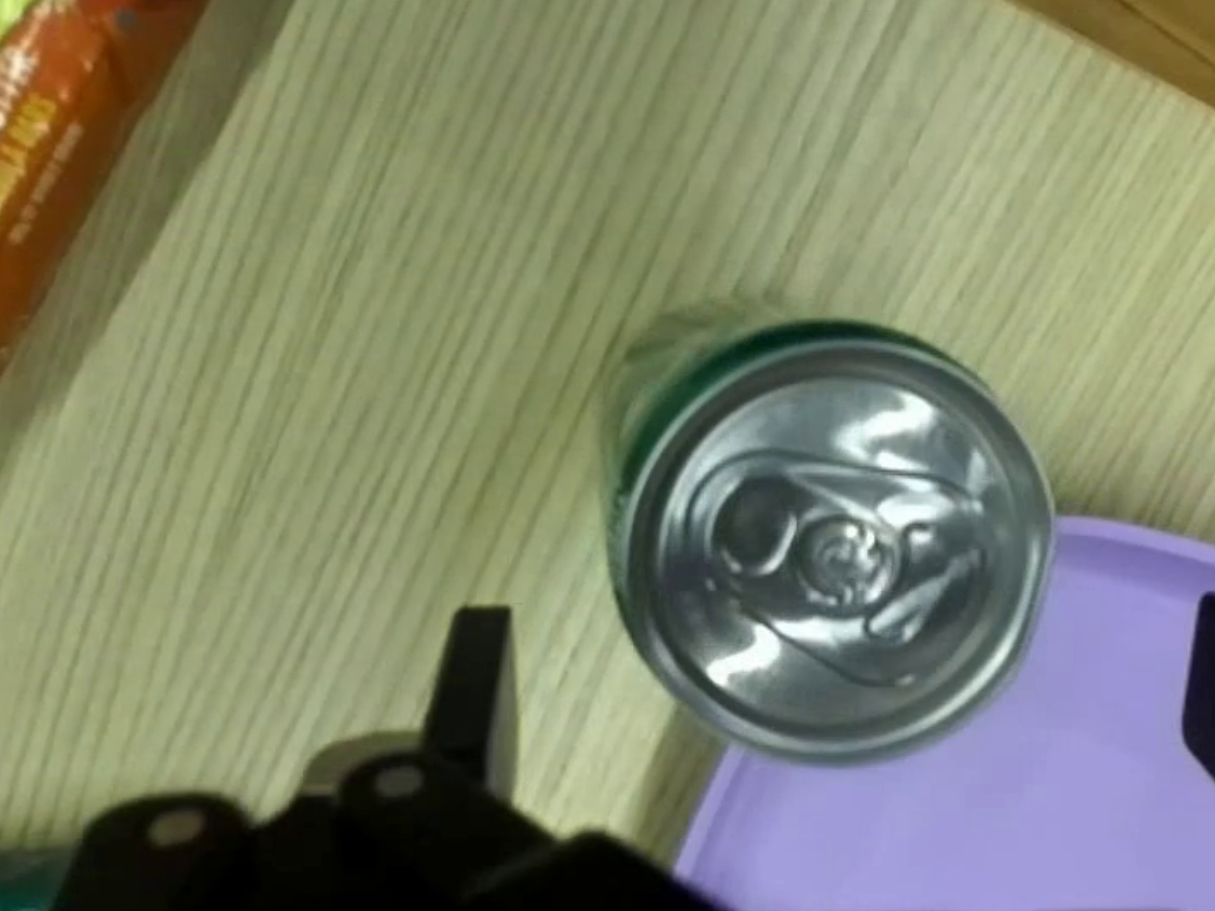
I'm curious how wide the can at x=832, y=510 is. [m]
Approximately 0.054 metres.
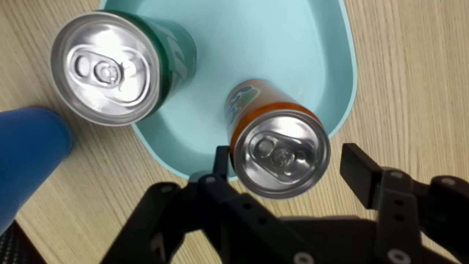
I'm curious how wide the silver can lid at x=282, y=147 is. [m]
Approximately 0.052 metres.
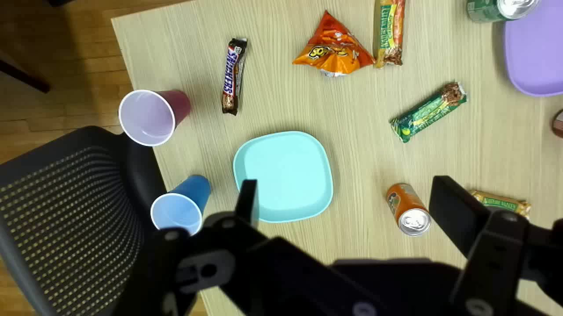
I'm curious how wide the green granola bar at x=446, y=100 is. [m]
Approximately 0.039 metres.
